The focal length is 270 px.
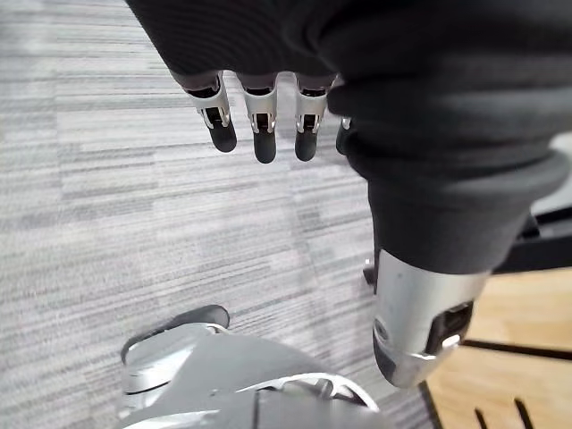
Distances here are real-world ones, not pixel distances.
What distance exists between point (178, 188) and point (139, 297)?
24.0 cm

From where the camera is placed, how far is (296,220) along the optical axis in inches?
26.95

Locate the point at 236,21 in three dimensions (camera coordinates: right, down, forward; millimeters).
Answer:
(-14, -49, 66)

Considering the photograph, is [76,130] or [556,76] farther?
[76,130]

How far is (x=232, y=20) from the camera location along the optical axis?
0.216 feet

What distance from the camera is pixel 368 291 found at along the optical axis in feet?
2.306

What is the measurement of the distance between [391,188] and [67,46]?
861 millimetres

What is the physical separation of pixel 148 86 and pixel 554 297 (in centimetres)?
85.6

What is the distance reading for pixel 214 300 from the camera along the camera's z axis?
576mm

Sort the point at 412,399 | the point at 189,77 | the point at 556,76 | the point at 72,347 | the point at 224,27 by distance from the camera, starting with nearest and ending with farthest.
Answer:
1. the point at 556,76
2. the point at 224,27
3. the point at 189,77
4. the point at 72,347
5. the point at 412,399

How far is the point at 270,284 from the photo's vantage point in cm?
62.3

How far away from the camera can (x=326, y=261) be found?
2.248 feet

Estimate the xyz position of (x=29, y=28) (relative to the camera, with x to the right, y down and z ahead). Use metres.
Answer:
(-0.593, -0.438, 0.593)

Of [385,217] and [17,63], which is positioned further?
[17,63]

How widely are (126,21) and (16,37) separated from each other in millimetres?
234

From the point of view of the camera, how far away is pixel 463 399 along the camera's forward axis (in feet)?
1.767

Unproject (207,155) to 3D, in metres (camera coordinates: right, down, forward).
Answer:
(-0.206, -0.163, 0.650)

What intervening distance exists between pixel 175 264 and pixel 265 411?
0.458 metres

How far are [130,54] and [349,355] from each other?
2.921 ft

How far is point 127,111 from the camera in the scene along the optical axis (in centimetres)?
61.7

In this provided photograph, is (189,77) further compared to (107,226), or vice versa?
(107,226)

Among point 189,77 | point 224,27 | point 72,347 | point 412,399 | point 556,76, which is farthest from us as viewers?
point 412,399

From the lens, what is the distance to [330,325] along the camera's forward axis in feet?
2.112
